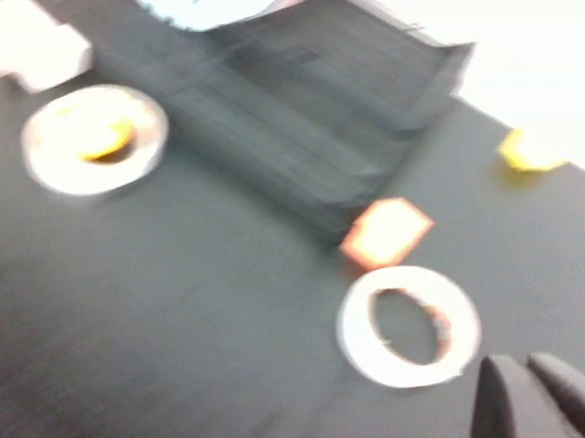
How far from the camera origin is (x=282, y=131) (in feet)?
1.771

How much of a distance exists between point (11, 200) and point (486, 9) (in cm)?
49.8

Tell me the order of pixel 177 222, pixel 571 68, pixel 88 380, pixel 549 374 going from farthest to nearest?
pixel 571 68
pixel 177 222
pixel 88 380
pixel 549 374

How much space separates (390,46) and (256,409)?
0.416 meters

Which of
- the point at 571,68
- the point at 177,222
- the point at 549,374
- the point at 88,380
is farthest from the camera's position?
the point at 571,68

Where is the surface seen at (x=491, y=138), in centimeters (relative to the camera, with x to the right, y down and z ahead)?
(20.4, -8.3, 63.1)

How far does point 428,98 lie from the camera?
2.033 feet

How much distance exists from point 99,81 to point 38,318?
0.232 m

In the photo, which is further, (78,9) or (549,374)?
(78,9)

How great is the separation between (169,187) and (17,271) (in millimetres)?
133

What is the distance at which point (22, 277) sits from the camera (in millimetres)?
421

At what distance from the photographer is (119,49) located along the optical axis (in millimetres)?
545

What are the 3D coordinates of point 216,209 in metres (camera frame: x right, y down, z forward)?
(-0.063, -0.008, 0.495)

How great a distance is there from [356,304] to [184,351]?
139 millimetres

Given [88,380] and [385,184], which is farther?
[385,184]

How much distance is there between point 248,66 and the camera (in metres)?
0.579

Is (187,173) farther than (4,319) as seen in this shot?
Yes

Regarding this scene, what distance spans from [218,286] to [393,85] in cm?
29.4

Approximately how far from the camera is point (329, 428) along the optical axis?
41.3 centimetres

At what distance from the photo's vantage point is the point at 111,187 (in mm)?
482

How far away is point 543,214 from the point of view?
0.586m

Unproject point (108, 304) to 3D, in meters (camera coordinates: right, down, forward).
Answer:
(-0.130, 0.061, 0.425)

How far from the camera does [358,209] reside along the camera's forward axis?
49.2 centimetres
